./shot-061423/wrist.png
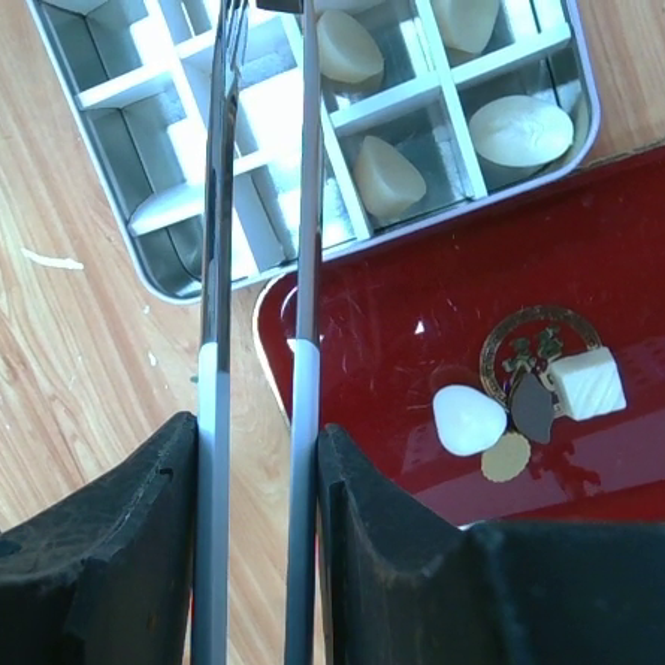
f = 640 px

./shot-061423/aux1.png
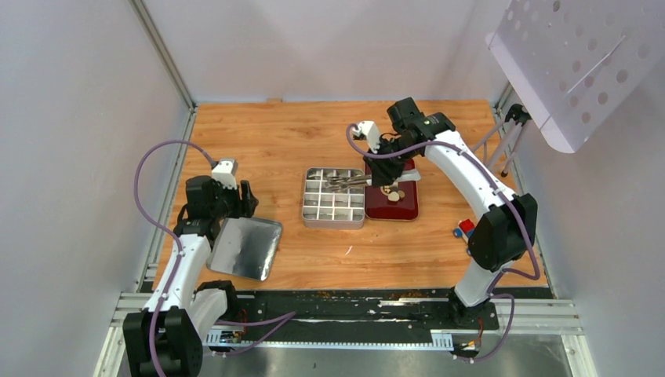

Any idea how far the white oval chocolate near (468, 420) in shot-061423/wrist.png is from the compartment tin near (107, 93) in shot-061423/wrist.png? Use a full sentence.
A string stretched from the white oval chocolate near (468, 420) in shot-061423/wrist.png to the compartment tin near (107, 93) in shot-061423/wrist.png would measure 20.6 centimetres.
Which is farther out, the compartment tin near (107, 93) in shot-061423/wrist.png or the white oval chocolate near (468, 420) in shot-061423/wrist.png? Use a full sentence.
Out of the compartment tin near (107, 93) in shot-061423/wrist.png and the white oval chocolate near (468, 420) in shot-061423/wrist.png, the one further from the camera is the white oval chocolate.
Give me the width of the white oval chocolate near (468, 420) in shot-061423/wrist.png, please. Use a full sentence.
The true width of the white oval chocolate near (468, 420) in shot-061423/wrist.png is 3.2 centimetres.
